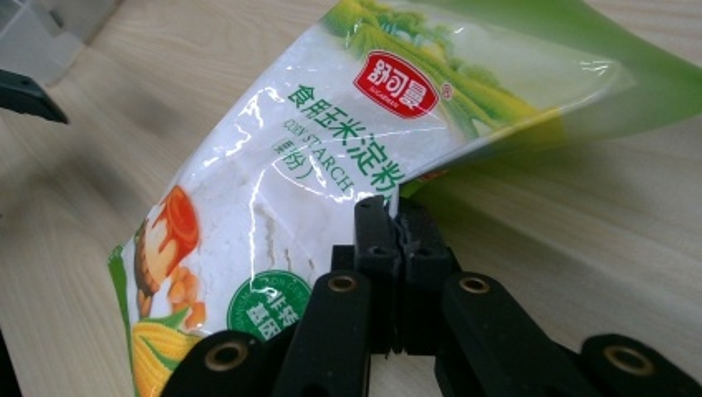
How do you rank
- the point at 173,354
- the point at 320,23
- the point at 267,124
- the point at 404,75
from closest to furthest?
the point at 173,354
the point at 404,75
the point at 267,124
the point at 320,23

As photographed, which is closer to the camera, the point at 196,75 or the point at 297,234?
the point at 297,234

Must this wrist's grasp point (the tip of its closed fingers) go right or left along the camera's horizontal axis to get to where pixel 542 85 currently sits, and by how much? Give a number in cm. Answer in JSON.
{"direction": "right", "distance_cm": 3.7}

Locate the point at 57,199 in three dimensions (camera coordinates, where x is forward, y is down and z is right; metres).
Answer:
(0.267, 0.001, -0.220)

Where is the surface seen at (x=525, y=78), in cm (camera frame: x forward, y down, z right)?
(8.8, -2.9, 4.3)

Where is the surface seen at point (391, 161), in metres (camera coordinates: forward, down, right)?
(0.097, -0.010, 0.011)

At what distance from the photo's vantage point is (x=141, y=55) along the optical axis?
29.7cm

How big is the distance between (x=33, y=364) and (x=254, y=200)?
0.21 m

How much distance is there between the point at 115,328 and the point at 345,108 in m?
0.17

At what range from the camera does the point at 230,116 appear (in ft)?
0.48

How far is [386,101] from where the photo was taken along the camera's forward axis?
112 mm

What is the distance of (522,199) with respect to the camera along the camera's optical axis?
128mm

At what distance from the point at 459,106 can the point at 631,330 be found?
8.1 cm

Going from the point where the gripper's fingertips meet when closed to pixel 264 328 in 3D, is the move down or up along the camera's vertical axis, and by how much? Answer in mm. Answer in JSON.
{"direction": "down", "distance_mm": 24}

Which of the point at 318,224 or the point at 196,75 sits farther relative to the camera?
the point at 196,75

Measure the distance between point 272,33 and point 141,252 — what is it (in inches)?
6.67

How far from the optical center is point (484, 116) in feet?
0.29

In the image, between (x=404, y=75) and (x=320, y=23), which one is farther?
(x=320, y=23)

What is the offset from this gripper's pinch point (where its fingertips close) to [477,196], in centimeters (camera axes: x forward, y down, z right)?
(2.3, -0.7, 3.9)

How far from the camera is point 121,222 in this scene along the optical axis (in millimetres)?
222

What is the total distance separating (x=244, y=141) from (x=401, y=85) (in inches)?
2.32

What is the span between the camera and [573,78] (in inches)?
3.35

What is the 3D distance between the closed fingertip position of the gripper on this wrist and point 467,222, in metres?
0.04

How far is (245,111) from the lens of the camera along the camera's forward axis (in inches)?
5.65

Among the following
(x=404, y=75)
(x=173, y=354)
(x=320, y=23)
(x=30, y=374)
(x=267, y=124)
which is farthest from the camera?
(x=30, y=374)

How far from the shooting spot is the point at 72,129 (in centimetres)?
29.9

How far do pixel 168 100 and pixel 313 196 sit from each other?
0.21 m
